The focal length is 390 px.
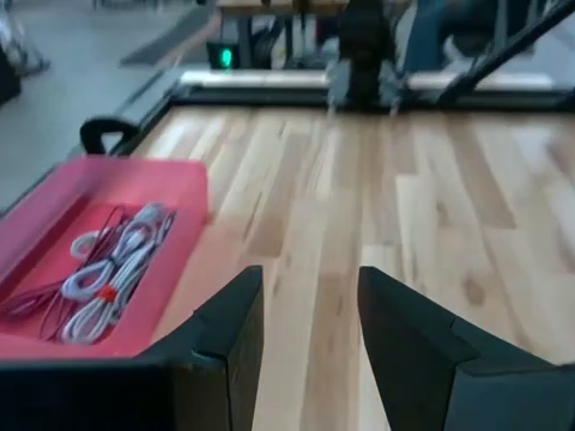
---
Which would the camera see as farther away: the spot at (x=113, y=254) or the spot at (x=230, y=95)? spot at (x=230, y=95)
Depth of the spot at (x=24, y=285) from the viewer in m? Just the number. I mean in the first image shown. 0.402
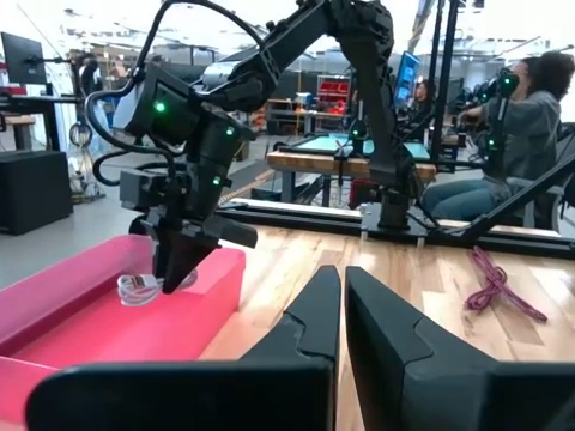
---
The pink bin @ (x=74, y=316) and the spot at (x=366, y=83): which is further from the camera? spot at (x=366, y=83)
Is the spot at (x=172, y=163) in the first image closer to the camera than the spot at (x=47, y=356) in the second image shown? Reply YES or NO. NO.
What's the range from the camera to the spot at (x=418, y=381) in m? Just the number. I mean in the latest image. 0.054
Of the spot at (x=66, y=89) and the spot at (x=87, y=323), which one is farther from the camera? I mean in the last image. spot at (x=66, y=89)
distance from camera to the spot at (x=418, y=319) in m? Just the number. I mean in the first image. 0.075
